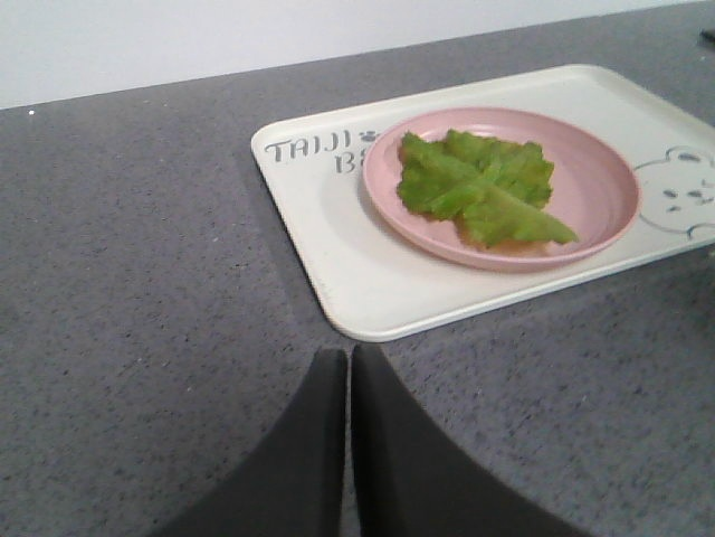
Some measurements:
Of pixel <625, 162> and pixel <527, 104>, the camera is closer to pixel <625, 162>.
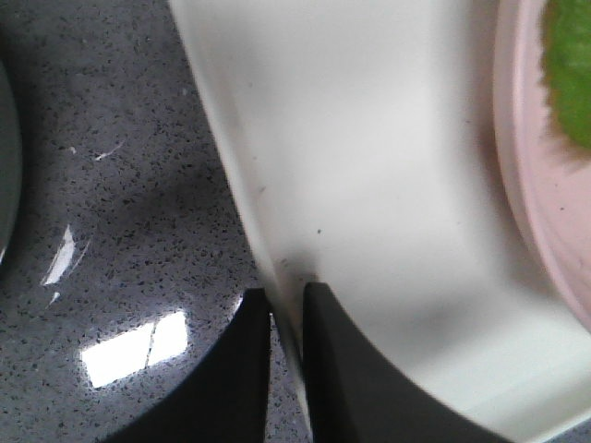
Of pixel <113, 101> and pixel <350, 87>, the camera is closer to pixel <350, 87>.
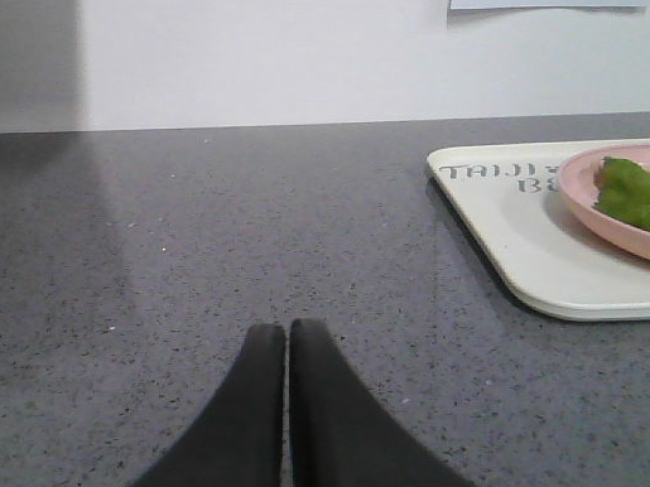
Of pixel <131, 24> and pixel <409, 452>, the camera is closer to pixel <409, 452>.
